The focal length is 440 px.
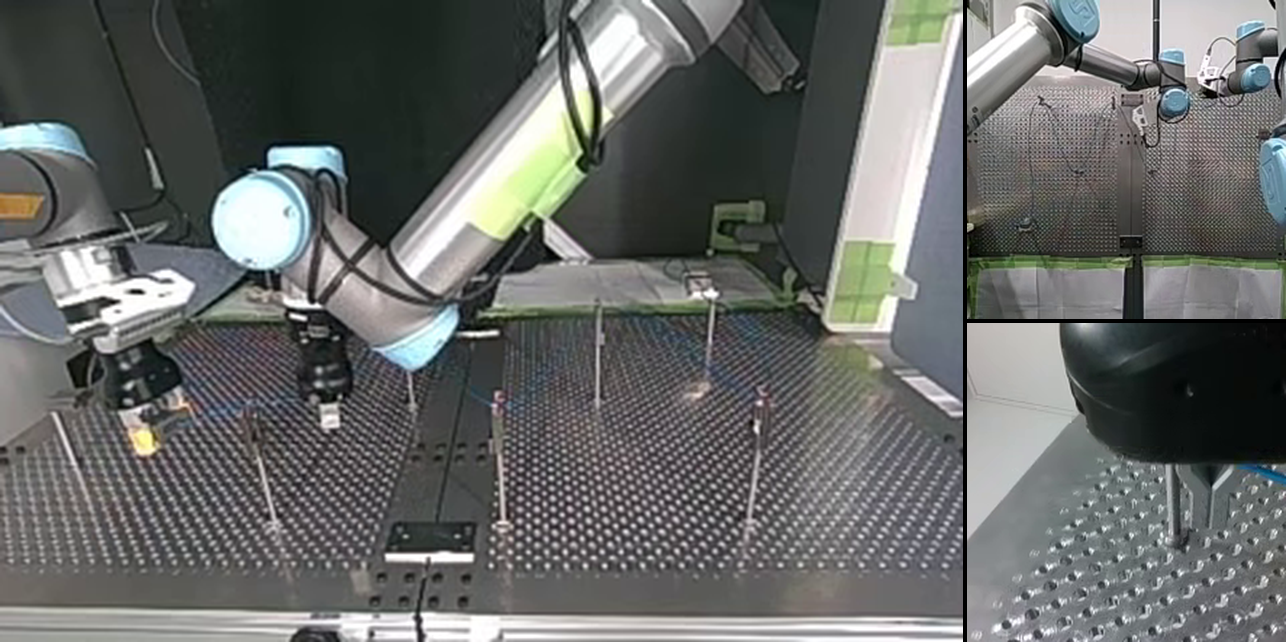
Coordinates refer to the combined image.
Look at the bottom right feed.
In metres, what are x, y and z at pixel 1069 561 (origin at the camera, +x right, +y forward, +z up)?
(-0.036, 0.287, -0.051)

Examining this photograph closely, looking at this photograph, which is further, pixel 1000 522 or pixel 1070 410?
pixel 1070 410

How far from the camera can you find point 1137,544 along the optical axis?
289 millimetres

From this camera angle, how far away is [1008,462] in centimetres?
148.2

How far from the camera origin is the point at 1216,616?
0.243 metres

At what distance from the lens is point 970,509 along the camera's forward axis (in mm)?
1342

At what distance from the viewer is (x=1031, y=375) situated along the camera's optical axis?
160.6 cm

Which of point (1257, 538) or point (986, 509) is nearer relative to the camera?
point (1257, 538)

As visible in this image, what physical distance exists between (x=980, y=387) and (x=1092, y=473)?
5.027 ft

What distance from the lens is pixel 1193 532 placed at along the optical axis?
0.957 feet

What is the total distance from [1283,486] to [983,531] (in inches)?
8.46

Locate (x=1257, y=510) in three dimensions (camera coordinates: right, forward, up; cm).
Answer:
(9.2, 30.0, -2.0)

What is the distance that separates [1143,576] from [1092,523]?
0.189ft

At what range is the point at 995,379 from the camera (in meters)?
1.684

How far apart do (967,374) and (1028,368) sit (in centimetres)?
28.4

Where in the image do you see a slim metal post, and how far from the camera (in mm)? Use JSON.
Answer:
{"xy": [1173, 503], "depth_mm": 266}

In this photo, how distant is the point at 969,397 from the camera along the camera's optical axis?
1810 mm

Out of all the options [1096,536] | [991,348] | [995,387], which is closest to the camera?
[1096,536]
